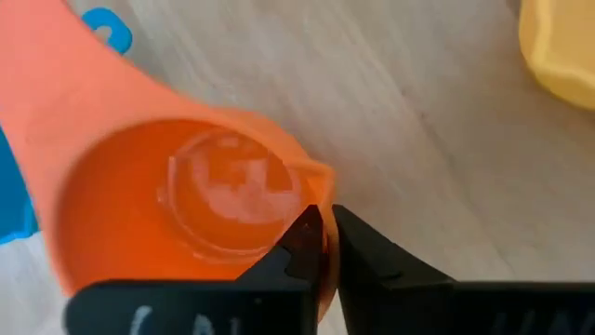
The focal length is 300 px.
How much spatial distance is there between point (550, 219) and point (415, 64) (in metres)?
0.076

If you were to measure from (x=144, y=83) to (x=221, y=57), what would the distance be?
0.225ft

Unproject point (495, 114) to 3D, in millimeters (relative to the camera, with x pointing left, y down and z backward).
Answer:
(-74, -21, -113)

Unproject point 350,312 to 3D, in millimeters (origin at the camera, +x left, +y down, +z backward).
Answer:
(-14, 40, -85)

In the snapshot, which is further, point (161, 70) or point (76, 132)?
point (161, 70)

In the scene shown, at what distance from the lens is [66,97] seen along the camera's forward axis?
89mm

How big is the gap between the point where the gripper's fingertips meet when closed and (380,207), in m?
0.031

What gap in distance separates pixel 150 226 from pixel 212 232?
0.084 feet

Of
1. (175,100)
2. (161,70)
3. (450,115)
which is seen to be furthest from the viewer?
(161,70)

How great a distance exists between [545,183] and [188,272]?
0.466ft

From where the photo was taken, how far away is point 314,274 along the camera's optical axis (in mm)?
61

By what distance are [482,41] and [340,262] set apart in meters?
0.098

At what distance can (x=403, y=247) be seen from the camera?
4.94 inches

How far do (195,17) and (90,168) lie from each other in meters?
0.098

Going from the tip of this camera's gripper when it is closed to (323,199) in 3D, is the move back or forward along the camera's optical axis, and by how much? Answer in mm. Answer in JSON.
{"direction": "back", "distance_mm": 19}

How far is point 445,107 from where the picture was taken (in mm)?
118

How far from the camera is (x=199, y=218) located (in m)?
0.134

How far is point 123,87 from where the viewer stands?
89 millimetres

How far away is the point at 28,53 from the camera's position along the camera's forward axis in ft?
0.290

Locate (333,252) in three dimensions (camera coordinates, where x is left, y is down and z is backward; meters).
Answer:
(-0.010, 0.024, -0.088)

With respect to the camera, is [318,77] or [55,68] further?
[318,77]

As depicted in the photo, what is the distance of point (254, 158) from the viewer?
130mm

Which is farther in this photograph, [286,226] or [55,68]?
[286,226]

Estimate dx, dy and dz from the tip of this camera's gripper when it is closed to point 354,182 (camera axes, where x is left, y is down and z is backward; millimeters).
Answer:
(-14, -14, -21)

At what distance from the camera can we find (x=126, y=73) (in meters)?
0.088

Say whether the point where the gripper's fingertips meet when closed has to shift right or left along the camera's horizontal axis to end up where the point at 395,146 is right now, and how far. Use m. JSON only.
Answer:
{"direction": "right", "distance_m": 0.030}

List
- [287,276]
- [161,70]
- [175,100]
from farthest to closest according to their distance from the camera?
[161,70], [175,100], [287,276]
